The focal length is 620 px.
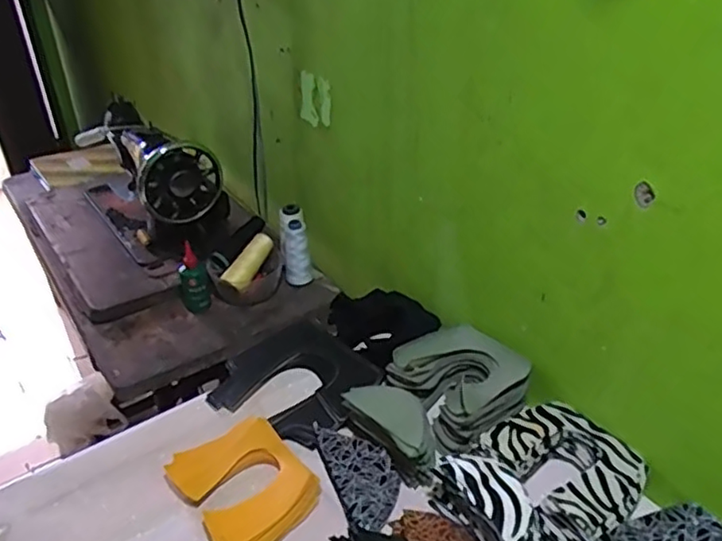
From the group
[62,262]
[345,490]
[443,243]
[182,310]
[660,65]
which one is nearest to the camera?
[660,65]

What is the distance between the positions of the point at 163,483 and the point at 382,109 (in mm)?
576

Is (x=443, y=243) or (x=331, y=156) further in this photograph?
(x=331, y=156)

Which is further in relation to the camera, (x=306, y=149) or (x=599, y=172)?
(x=306, y=149)

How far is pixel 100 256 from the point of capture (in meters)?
1.131

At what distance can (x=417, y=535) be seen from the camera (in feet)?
2.125

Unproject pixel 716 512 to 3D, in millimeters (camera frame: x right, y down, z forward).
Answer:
(365, 248, 643)

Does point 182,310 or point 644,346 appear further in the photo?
point 182,310

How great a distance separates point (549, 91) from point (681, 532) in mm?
467

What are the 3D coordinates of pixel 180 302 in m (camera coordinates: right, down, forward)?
(-0.300, 0.053, 1.036)

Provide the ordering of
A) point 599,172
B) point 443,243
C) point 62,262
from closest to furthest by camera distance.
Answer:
point 599,172
point 443,243
point 62,262

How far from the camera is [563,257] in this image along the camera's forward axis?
0.693 m

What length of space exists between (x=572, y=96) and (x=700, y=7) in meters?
0.147

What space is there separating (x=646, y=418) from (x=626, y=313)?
127 millimetres

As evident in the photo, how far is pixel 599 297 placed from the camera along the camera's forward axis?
67.3cm

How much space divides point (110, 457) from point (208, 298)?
0.332m

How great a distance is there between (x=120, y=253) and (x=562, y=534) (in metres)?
0.859

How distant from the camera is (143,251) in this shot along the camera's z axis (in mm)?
1145

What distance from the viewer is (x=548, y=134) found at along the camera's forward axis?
666 mm

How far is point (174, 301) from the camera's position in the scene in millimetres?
1042

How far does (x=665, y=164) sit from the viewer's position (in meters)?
0.561

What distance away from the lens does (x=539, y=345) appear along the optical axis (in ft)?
2.524

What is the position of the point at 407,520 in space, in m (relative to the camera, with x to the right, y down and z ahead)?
(0.049, 0.265, 0.663)
